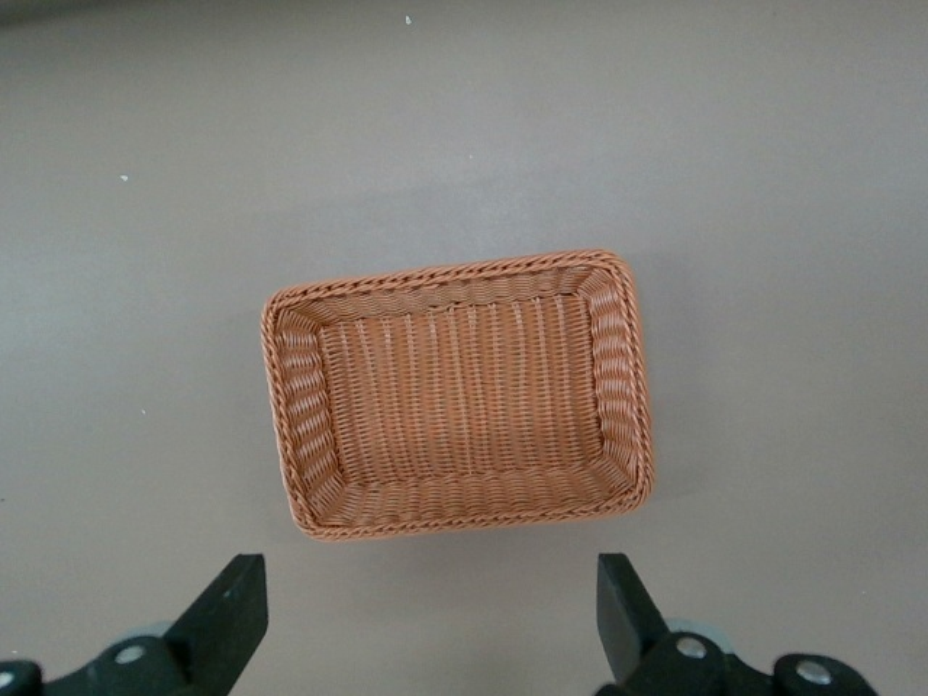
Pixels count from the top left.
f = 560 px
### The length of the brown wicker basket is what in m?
0.341 m

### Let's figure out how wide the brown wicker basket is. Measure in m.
0.242 m

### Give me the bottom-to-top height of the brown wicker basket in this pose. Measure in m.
0.065 m

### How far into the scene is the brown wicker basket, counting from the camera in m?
0.571 m

